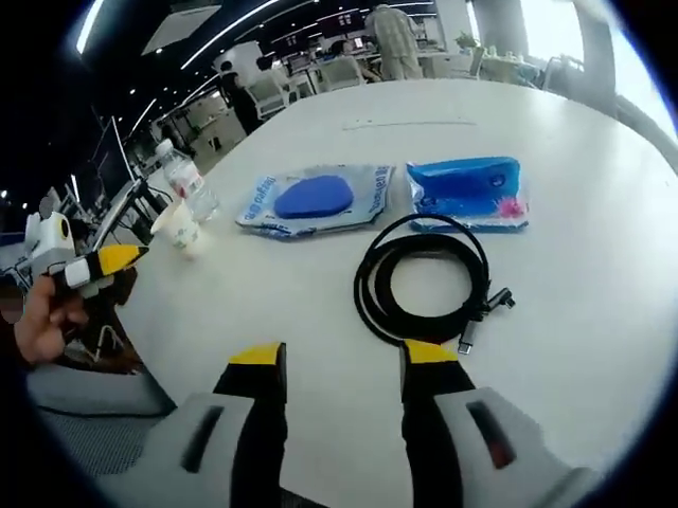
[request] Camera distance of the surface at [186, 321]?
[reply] 220 mm
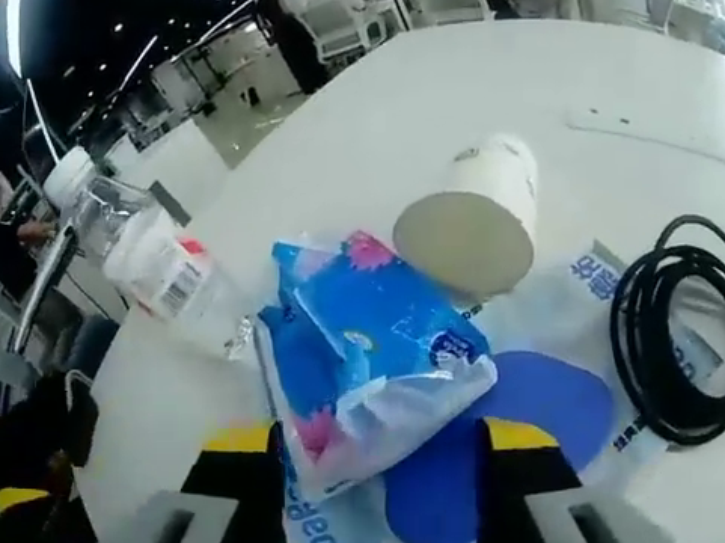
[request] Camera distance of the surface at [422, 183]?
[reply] 245 mm
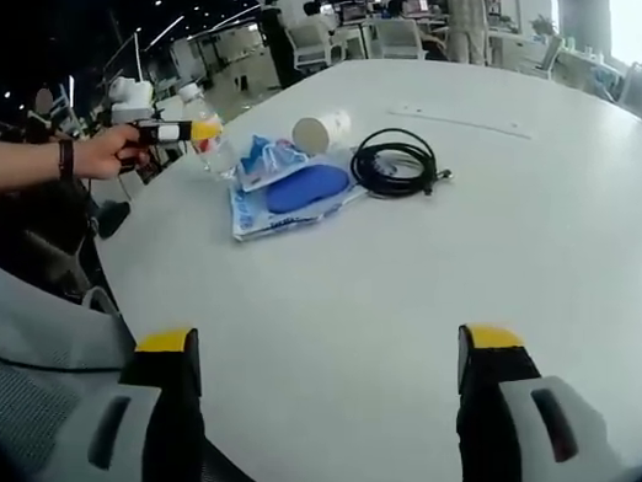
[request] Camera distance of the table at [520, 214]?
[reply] 228 mm
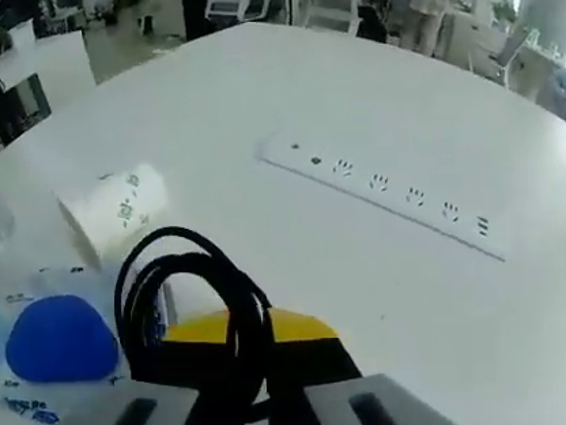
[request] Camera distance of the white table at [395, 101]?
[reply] 415 mm
